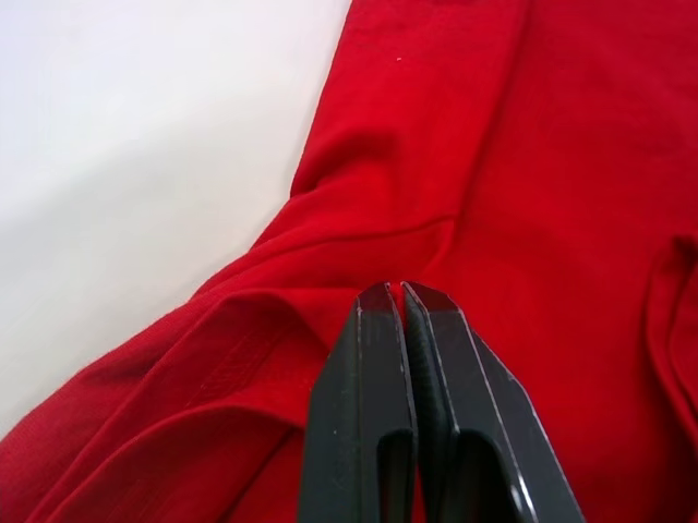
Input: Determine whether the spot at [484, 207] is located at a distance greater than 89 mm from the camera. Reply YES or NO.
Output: YES
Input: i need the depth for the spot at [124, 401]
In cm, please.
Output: 9.7
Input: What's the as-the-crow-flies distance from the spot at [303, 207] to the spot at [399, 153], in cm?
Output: 3.5
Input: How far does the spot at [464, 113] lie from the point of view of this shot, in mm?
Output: 146
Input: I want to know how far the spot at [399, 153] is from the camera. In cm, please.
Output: 13.3
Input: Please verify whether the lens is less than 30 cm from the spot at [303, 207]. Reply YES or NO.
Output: YES
